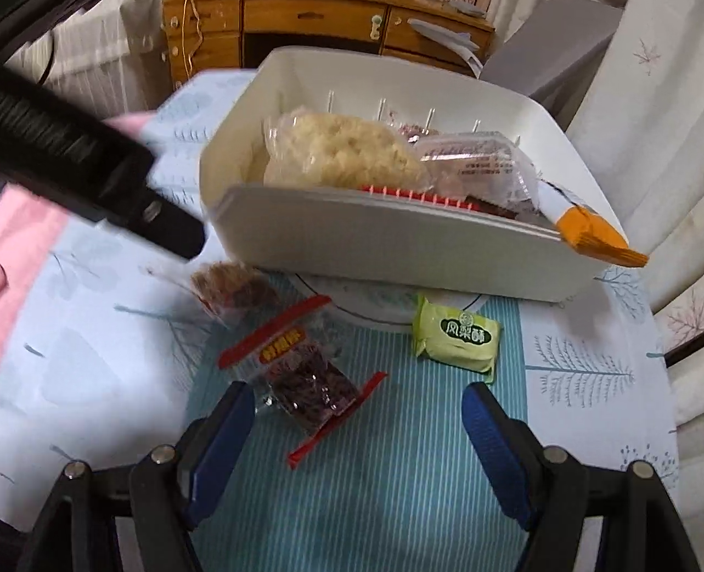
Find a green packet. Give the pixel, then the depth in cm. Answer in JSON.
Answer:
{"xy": [456, 338], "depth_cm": 21.7}

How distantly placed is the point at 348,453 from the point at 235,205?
159mm

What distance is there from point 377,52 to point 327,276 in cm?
106.4

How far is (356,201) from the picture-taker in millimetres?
175

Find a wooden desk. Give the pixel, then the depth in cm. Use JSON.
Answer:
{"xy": [313, 23], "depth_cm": 86.6}

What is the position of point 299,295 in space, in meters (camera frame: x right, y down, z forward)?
(-0.038, 0.006, 0.238)

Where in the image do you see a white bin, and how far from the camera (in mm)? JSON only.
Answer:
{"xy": [384, 253], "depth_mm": 215}

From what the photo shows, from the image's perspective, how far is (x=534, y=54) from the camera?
54.5 cm

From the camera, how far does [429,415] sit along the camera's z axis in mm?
203

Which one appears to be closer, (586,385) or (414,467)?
(414,467)

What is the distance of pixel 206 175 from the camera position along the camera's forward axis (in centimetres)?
19.0

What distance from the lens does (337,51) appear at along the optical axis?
0.30m

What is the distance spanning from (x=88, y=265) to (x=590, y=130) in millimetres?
716

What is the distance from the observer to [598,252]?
0.15 meters

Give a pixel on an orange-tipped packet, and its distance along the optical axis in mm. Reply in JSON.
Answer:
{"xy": [598, 237], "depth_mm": 148}

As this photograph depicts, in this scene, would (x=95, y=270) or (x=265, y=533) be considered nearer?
(x=265, y=533)

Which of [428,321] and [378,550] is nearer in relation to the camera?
[378,550]

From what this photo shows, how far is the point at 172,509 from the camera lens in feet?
0.18

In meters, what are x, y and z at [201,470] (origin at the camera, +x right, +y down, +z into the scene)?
(-0.038, 0.046, 0.069)

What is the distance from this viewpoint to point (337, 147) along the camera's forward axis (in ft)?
0.63

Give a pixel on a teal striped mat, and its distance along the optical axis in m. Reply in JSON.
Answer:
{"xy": [368, 495], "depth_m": 0.171}

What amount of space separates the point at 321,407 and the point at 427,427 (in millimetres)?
73
